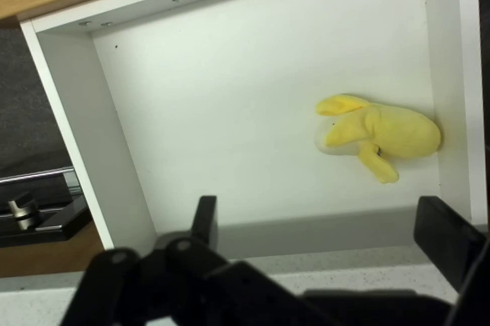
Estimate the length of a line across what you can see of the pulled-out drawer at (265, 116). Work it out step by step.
True size ≈ 39.5 cm
Edges: (59, 125), (482, 108)
Size in the image = √((482 - 59)² + (125 - 108)²) = 423 px
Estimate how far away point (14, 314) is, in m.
0.404
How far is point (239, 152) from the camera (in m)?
0.457
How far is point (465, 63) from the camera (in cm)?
29.0
